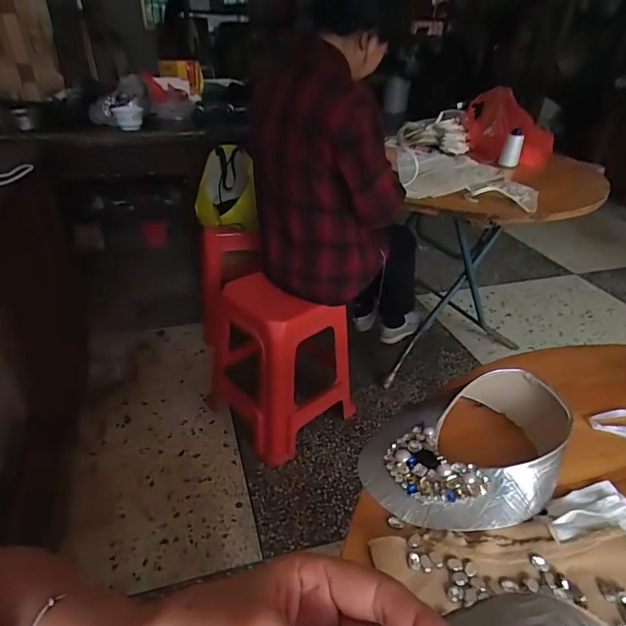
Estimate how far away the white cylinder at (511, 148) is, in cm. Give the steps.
Endpoints: (519, 128), (505, 168)
Physical size: about 14.6 cm
Apparent size = sqrt((519 - 505)^2 + (168 - 128)^2) = 42 px
Focal length: about 430 px
Distance from the camera = focal length * physical size / apparent size = 430 * 14.6 / 42 = 149.5 cm
